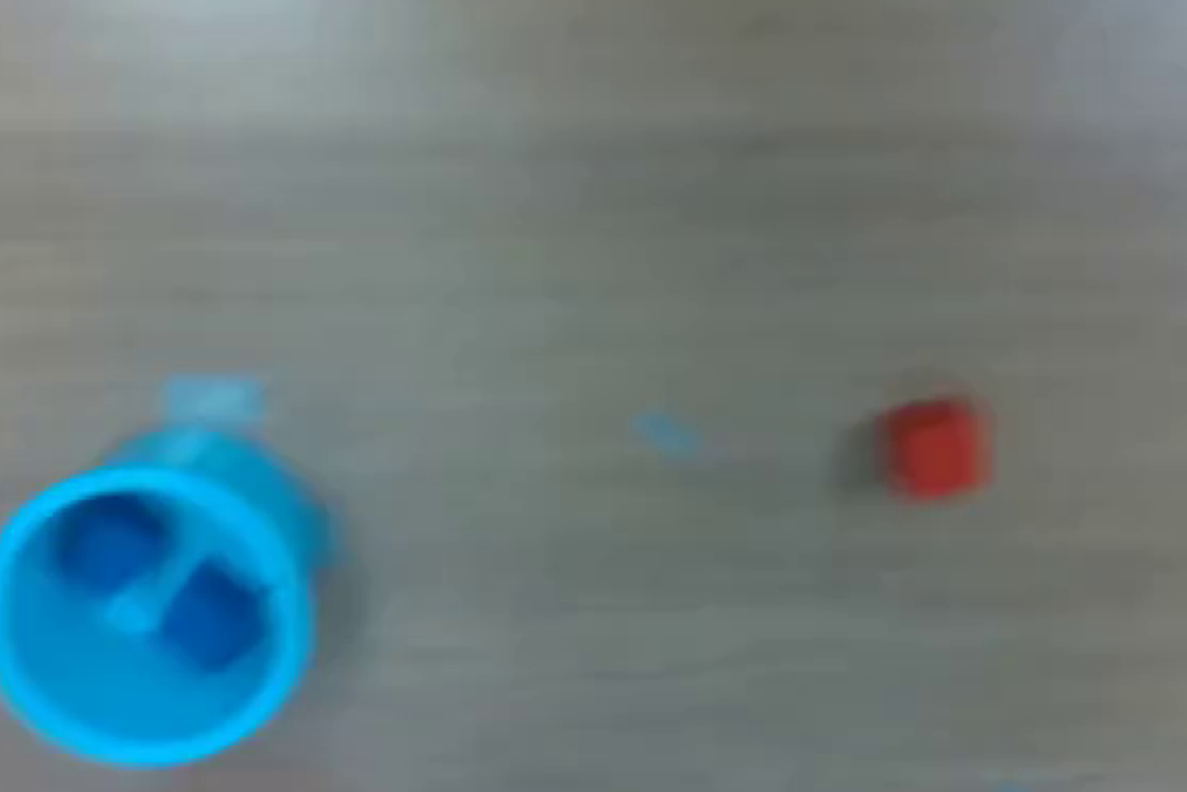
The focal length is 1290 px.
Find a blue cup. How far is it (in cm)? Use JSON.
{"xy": [144, 594], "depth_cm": 47.0}
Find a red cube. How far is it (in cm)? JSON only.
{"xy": [936, 439], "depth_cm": 43.3}
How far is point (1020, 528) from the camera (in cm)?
47.3
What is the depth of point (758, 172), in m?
0.42
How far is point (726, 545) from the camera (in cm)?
47.3
